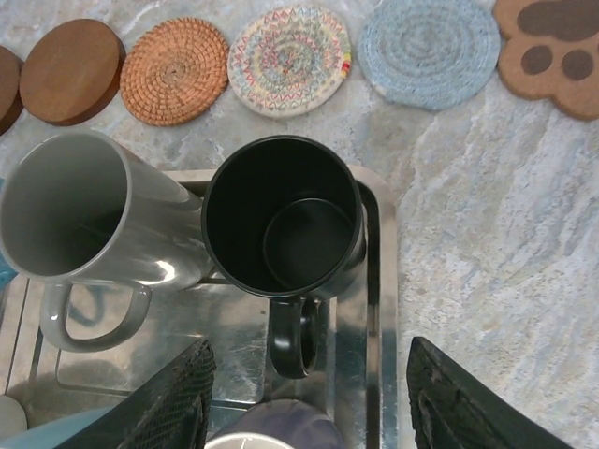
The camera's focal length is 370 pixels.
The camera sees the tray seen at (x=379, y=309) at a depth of 24.8 cm.
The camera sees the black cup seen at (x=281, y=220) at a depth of 26.7 cm.
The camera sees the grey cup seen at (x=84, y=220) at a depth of 22.6 cm.
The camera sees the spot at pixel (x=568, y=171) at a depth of 24.5 cm.
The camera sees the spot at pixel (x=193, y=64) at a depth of 32.2 cm.
